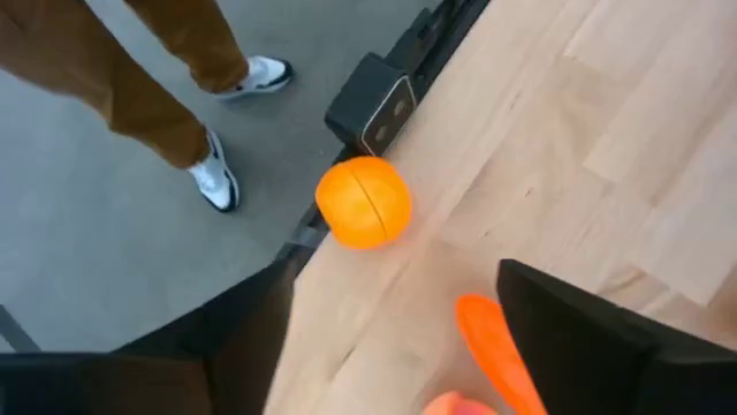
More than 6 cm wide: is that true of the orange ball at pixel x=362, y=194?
No.

